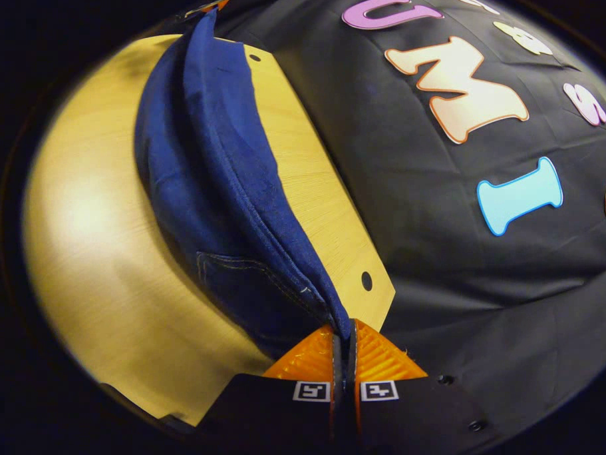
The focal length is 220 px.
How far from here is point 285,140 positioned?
1.654 ft

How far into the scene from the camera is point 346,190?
0.665 m

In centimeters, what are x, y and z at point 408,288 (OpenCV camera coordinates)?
(37.8, 25.7, 68.0)

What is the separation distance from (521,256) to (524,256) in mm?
14

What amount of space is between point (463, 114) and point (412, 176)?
0.856ft

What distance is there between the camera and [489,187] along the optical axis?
403mm

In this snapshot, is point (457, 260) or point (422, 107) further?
point (457, 260)

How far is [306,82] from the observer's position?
0.591 m

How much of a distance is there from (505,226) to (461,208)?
16.2cm

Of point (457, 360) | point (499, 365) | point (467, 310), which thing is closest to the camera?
point (499, 365)

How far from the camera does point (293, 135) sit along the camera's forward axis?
541 mm

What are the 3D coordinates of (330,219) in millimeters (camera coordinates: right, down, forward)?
(67, -22, 524)

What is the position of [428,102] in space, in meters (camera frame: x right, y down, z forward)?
(0.312, -0.392, 0.406)

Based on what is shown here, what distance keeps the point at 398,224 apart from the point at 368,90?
480 millimetres

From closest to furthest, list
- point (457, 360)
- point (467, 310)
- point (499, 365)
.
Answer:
1. point (499, 365)
2. point (457, 360)
3. point (467, 310)

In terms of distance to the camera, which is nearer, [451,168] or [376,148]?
[451,168]

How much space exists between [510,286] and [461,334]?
0.272 m

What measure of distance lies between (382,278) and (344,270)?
22.1cm

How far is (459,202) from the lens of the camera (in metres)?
0.470

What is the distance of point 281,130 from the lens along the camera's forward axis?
0.507 m

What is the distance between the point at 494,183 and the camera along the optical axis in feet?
1.282

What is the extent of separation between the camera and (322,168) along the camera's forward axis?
59.9 cm

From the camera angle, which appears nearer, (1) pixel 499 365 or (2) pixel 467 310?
(1) pixel 499 365
